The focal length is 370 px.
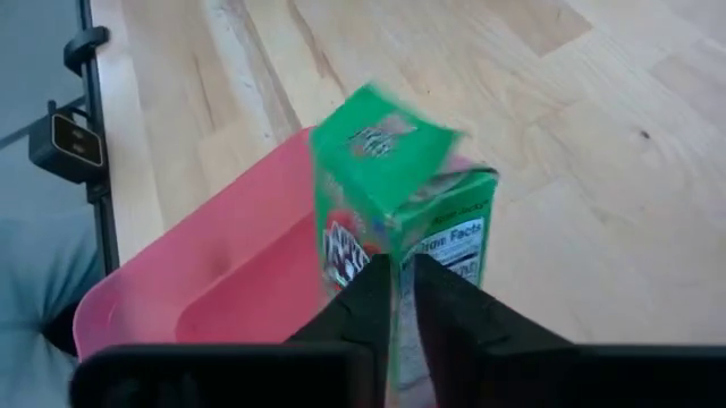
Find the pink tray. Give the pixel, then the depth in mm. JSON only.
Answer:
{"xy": [216, 282], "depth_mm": 275}

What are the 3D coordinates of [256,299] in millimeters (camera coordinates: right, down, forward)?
(-77, 67, 263)

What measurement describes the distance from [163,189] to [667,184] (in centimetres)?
38.3

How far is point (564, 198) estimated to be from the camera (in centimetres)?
23.9

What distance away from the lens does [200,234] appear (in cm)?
23.8

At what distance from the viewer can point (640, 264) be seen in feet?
0.702

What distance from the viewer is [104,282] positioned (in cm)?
21.1

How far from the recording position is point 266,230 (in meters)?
0.274

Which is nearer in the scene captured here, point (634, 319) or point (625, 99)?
point (634, 319)

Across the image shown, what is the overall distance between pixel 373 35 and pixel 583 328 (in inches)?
11.29

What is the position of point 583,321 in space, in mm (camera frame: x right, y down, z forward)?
(127, 66, 210)

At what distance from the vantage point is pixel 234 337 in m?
0.255

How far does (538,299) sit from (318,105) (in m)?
0.228

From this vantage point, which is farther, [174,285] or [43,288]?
[43,288]

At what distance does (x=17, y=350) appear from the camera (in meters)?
0.618

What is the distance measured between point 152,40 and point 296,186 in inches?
12.20

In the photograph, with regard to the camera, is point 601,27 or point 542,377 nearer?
point 542,377

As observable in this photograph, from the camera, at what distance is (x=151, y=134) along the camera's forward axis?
35.8cm
